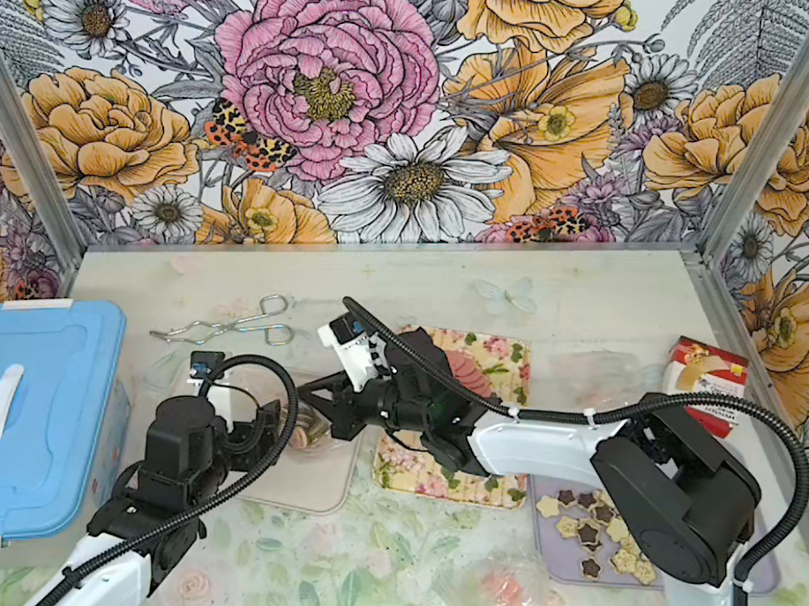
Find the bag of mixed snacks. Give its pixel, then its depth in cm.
(513, 600), 80.4 cm
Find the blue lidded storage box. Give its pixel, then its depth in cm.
(7, 445), 78.4 cm
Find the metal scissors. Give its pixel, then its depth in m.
(277, 334), 1.122 m
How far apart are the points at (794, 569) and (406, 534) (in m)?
0.504
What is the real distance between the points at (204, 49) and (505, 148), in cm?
50.3
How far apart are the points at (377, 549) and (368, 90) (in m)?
0.675
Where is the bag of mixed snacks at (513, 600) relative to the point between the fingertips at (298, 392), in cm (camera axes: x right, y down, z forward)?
26.5, 24.0, -7.8
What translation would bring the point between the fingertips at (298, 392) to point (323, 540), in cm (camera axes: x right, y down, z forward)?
3.2, 19.9, 1.2
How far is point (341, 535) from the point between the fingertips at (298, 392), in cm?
20.3
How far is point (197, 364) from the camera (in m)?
0.723
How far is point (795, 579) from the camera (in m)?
0.861
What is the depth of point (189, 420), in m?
0.643
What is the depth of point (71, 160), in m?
1.131
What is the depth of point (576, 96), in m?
1.045
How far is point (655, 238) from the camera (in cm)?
127.8
